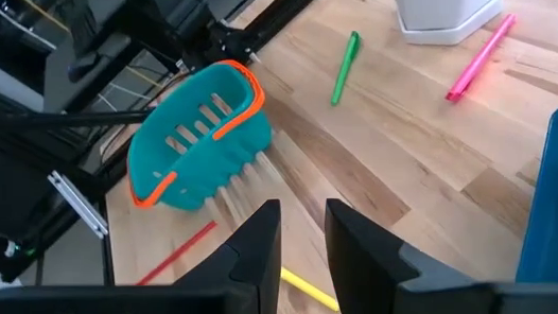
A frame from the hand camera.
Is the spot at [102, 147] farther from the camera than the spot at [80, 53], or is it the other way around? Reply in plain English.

That's the spot at [80, 53].

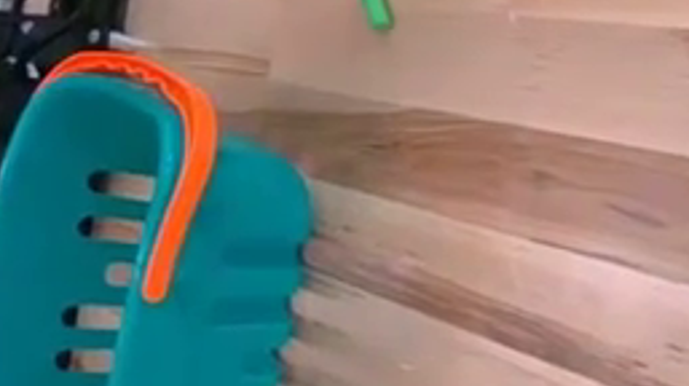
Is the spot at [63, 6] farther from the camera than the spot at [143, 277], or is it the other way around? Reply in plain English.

That's the spot at [63, 6].

